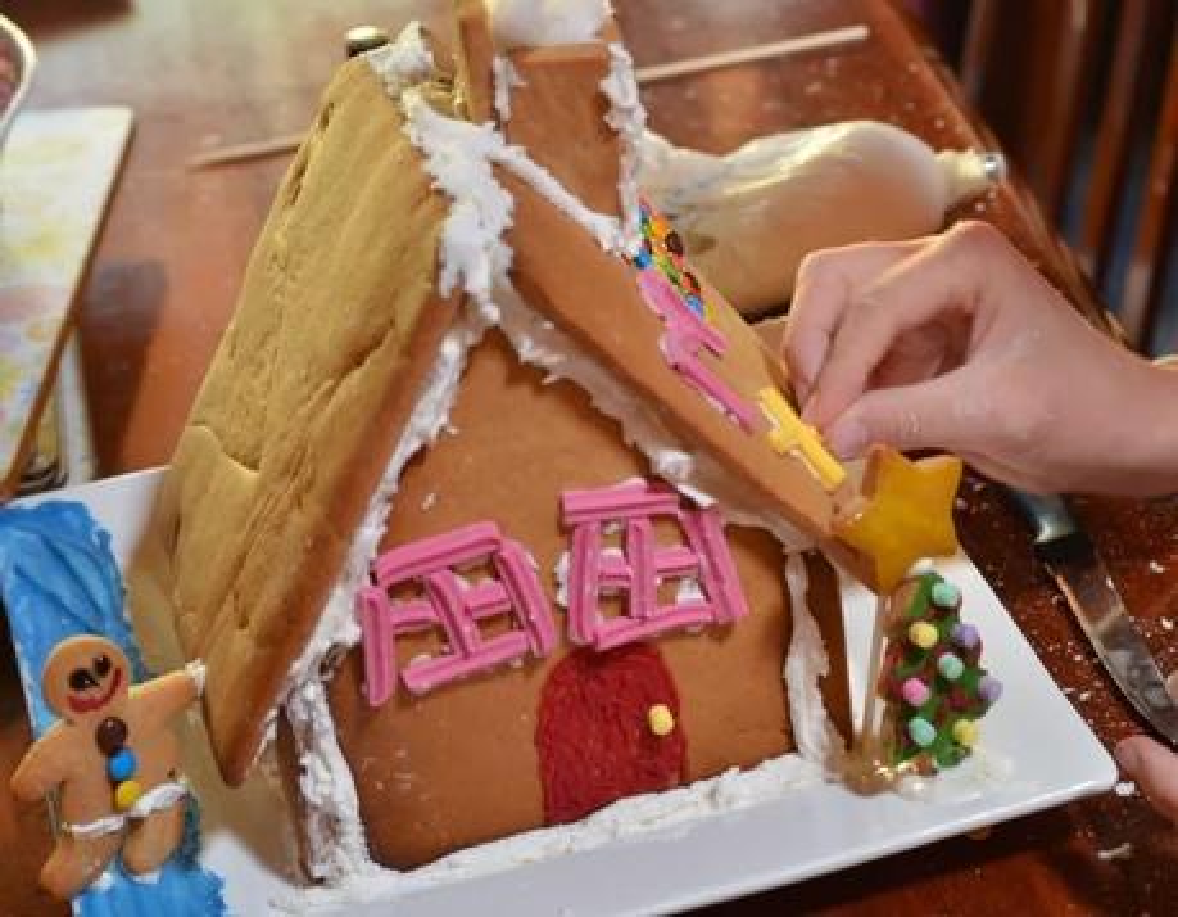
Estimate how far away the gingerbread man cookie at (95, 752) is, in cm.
69.6
